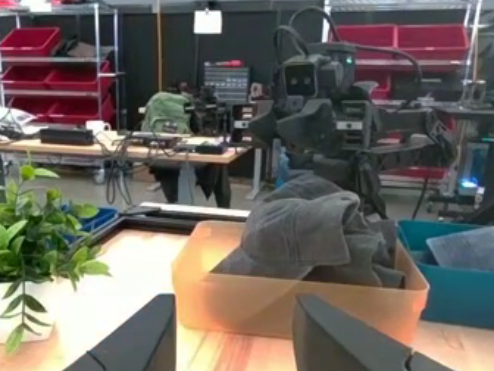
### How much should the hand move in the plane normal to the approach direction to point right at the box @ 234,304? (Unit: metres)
right 0.030; down 0.175

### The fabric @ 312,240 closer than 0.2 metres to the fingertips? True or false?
false

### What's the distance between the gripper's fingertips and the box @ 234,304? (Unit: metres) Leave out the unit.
0.380

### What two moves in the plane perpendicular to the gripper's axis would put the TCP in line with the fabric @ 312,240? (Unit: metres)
right 0.103; down 0.105

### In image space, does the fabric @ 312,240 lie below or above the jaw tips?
above

